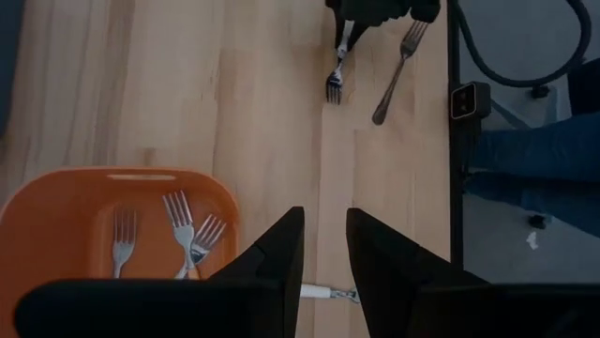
Question: In which direction and by how much should the end effector translate sideways to align with the silver fork seen at (x=209, y=233)? Round it.
Answer: left: 12 centimeters

Question: From where this photo was taken, how far away is the silver fork seen at (x=209, y=233)? Round it.
Answer: roughly 37 centimeters

Question: vertical offset, wrist-cam image, gripper line to the silver fork seen at (x=209, y=233)
Round it.
Answer: down: 14 centimeters

